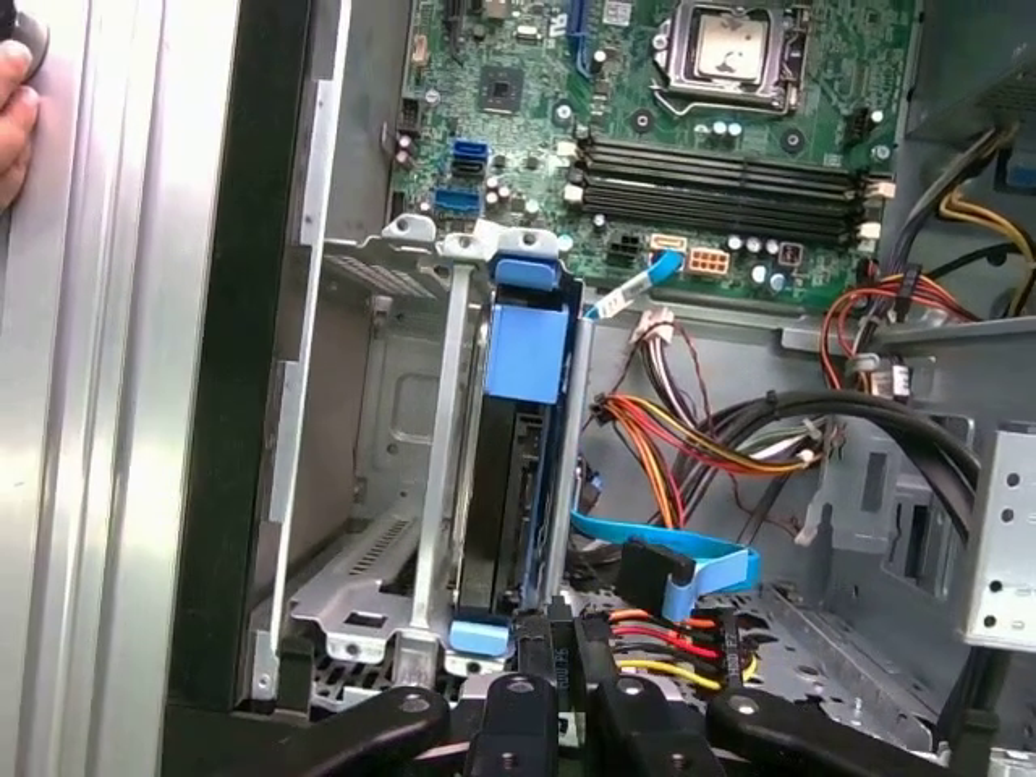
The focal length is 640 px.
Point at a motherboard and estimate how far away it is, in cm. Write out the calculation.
Position in the image: (717, 130)
Endpoints: (395, 155), (894, 155)
Size in pixels = 894 - 395 = 499 px
Actual size: about 24.7 cm
Distance from the camera = focal length * actual size / size in pixels = 640 * 24.7 / 499 = 31.7 cm
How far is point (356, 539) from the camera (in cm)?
27.9
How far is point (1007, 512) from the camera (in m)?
0.177
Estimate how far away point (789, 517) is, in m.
0.337
